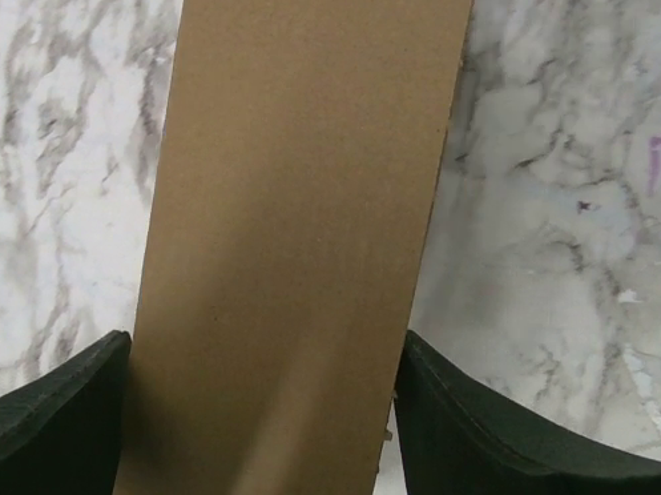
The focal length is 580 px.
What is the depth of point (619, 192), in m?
0.263
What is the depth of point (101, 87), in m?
0.377
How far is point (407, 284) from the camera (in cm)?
11.5
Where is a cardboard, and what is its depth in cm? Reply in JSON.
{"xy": [319, 40], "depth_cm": 11.6}
